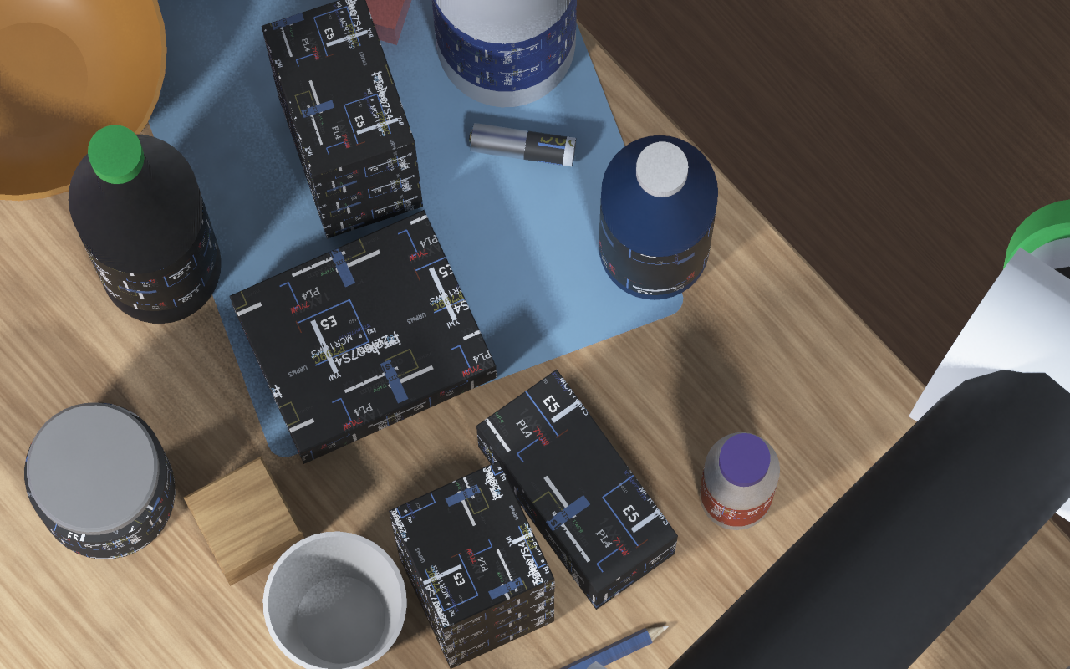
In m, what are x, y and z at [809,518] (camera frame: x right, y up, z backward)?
(0.169, -0.114, -2.787)

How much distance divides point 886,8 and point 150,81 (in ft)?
2.915

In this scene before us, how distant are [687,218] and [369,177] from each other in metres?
0.197

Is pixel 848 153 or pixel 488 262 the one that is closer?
pixel 488 262

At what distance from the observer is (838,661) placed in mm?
2073

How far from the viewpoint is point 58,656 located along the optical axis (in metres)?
2.773

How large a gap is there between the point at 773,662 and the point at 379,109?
698mm

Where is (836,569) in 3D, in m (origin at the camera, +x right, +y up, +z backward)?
(0.140, -0.109, -2.102)

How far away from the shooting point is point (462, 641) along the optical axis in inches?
105.29

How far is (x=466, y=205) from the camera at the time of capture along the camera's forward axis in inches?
111.27

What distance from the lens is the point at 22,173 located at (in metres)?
2.813

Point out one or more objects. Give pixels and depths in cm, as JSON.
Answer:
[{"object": "battery", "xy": [522, 145], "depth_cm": 281.5}, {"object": "bottle", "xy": [739, 481], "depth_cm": 265.9}]

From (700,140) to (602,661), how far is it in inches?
32.36

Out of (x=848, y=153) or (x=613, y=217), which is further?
(x=848, y=153)

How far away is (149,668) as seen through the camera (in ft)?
9.091

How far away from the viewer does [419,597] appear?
2.748 m

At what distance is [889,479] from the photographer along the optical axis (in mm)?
2155
